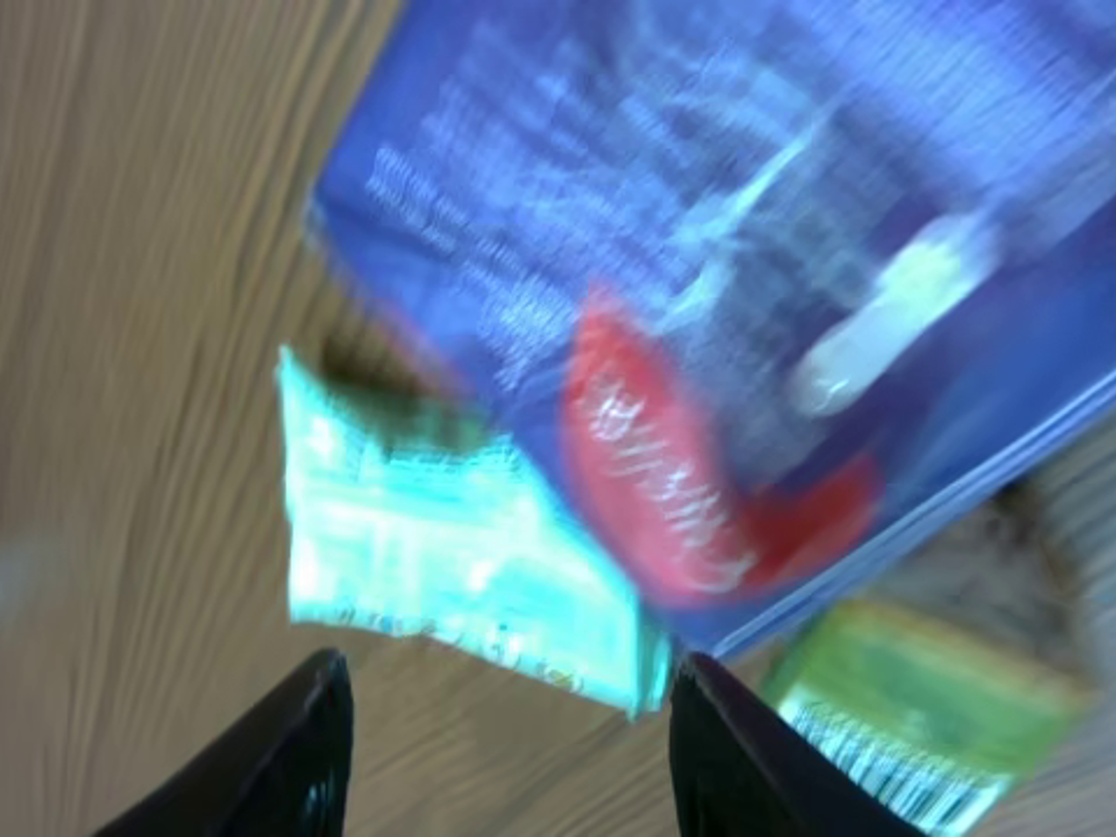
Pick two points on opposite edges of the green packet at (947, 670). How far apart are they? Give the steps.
True size ≈ 3.8 cm
Opposite edges: (872, 588), (1034, 765)
Apparent size = √((1034 - 872)² + (765 - 588)²) = 240 px
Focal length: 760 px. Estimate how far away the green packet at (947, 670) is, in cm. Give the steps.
Distance = focal length · true size / apparent size = 760 · 3.8 / 240 = 12.0 cm
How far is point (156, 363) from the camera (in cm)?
29.1
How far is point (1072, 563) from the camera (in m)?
0.15
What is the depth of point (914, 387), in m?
0.11
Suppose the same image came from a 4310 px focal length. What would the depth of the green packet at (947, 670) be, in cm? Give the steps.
Distance = focal length · true size / apparent size = 4310 · 3.8 / 240 = 68.2 cm
